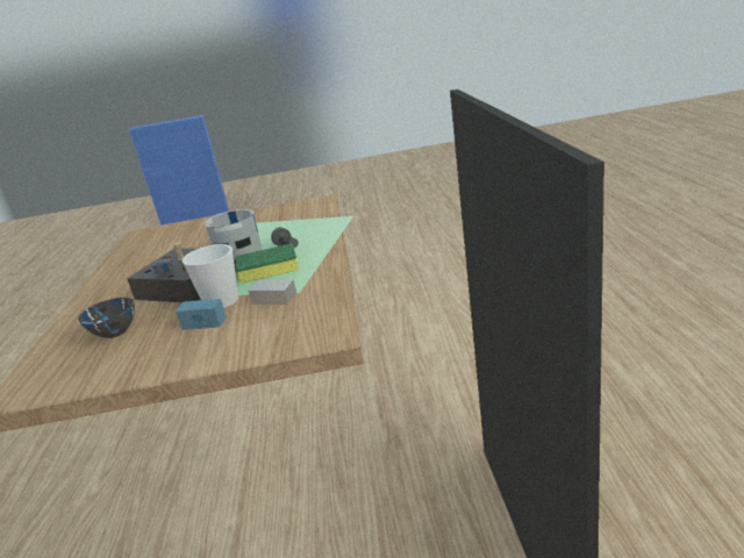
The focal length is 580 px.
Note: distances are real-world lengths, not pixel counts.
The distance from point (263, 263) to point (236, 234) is 4 in.
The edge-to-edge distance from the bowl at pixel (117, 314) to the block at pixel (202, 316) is 3 in.
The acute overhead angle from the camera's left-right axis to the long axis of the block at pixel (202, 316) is 6°.
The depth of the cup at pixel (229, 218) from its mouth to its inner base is 3 in.
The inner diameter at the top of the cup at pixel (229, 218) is 3 in.
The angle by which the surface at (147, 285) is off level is 88°.
